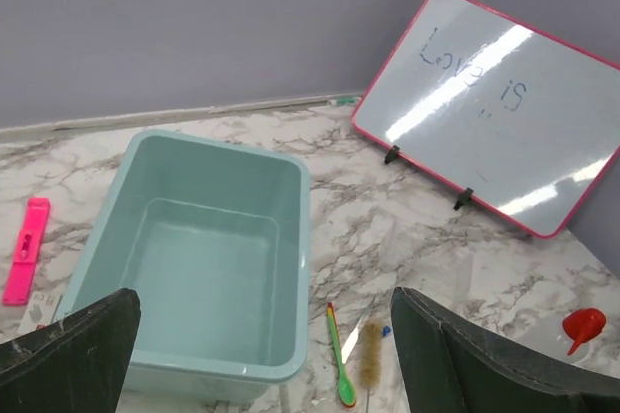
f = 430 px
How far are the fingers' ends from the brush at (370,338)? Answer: That's about 17.0 inches.
